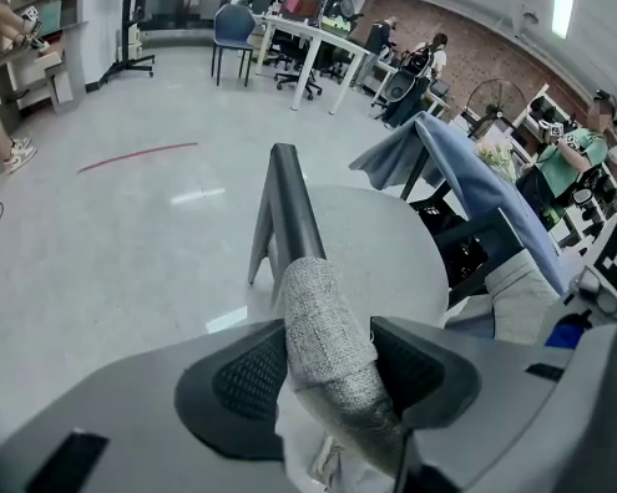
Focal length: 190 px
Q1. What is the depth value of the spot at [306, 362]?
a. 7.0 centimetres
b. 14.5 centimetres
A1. a

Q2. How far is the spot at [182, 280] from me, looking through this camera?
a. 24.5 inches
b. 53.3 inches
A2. a

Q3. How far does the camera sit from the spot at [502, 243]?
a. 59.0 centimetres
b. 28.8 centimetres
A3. b

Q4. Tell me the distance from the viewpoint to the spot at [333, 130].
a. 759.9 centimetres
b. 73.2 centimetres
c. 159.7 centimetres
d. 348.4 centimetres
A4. c

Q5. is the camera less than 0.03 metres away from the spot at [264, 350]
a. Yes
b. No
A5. b

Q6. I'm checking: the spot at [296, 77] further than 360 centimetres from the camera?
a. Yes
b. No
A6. b

